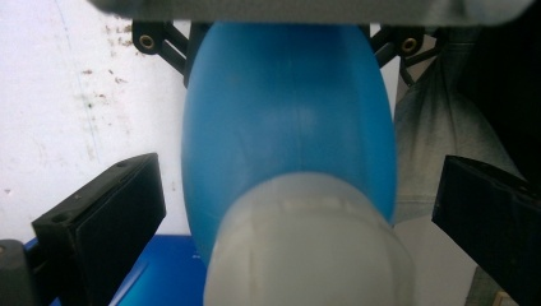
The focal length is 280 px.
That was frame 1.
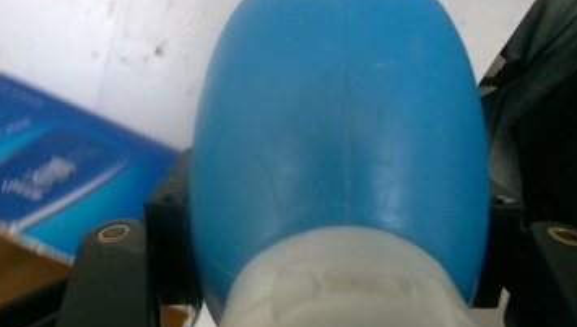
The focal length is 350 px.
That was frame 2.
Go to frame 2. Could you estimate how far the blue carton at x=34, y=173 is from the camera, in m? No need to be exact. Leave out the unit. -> 0.22
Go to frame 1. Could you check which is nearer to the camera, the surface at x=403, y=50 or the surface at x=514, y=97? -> surface at x=403, y=50
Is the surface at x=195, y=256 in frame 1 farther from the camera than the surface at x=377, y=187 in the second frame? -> Yes
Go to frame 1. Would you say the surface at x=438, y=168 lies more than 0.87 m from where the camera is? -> No
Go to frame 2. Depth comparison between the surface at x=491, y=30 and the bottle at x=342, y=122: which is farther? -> surface at x=491, y=30
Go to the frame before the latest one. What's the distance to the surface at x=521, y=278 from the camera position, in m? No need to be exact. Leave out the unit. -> 0.06
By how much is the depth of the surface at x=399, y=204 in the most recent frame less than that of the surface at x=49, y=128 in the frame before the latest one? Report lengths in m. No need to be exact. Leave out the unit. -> 0.21
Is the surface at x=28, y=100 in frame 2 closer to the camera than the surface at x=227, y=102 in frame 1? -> No
